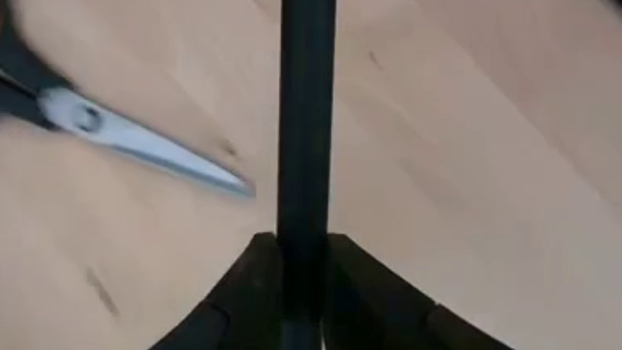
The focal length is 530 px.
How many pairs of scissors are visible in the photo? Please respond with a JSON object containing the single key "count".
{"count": 1}
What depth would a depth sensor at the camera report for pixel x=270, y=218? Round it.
about 22 cm
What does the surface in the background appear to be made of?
The surface appears to be made of light-coloured wood.
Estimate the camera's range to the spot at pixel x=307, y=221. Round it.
about 10 cm
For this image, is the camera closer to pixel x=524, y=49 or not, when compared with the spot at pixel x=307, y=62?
no
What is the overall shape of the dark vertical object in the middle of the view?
Long, straight and narrow
